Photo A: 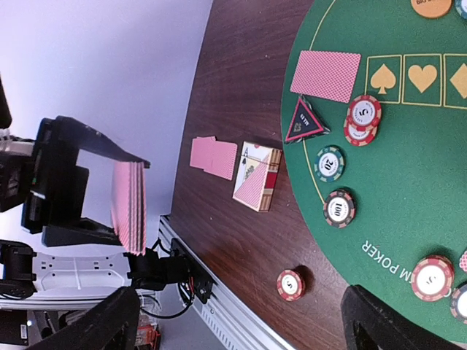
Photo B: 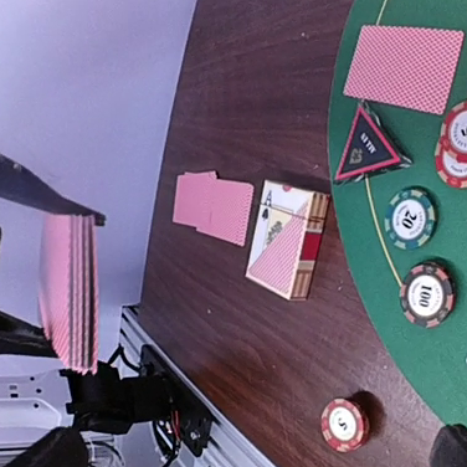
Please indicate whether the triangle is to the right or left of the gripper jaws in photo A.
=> right
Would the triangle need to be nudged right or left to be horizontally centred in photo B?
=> left
